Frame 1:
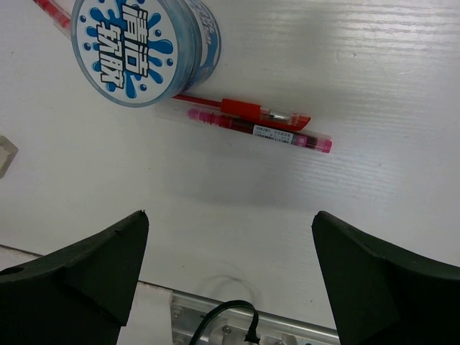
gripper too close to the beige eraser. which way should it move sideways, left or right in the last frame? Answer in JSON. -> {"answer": "right"}
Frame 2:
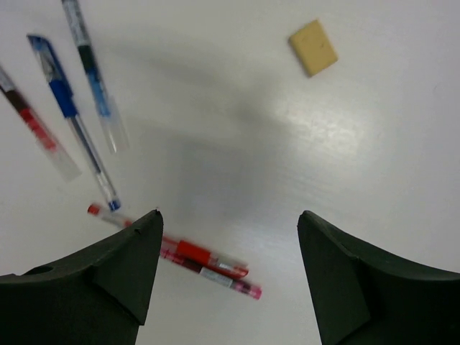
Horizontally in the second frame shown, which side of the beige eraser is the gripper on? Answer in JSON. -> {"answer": "left"}
